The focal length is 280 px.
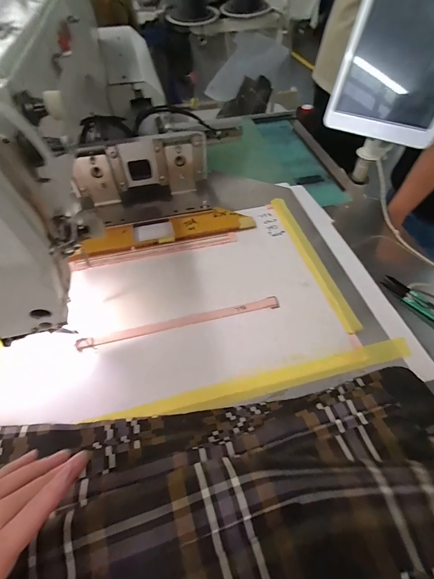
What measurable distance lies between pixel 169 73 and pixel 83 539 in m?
2.317

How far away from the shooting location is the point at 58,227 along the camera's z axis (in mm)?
262

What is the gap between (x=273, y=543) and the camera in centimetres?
23.0

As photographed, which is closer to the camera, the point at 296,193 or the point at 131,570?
the point at 131,570

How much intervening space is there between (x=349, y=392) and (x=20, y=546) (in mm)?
306

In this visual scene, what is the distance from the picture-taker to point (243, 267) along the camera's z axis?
17.51 inches

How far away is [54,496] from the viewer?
0.187m

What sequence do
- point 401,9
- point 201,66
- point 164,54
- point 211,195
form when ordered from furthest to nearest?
point 164,54 → point 201,66 → point 211,195 → point 401,9

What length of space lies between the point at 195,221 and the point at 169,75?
6.319 ft

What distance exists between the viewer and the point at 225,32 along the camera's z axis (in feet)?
2.417

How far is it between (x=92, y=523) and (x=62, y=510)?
0.037 metres

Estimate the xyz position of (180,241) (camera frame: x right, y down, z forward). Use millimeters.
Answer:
(-59, -78, 463)

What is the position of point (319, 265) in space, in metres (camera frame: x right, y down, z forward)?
(0.157, -0.037, 0.435)

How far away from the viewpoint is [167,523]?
230 mm

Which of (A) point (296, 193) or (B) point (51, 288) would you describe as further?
(A) point (296, 193)

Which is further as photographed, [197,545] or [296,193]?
[296,193]

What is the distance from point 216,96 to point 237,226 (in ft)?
1.776

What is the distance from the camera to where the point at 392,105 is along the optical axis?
39.2 centimetres

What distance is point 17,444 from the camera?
293mm

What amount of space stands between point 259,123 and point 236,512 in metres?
0.779

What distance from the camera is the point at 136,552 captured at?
8.68 inches

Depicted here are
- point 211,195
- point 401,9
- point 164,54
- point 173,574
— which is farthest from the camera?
point 164,54

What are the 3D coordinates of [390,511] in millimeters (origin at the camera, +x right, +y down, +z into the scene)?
(132, 168, 215)
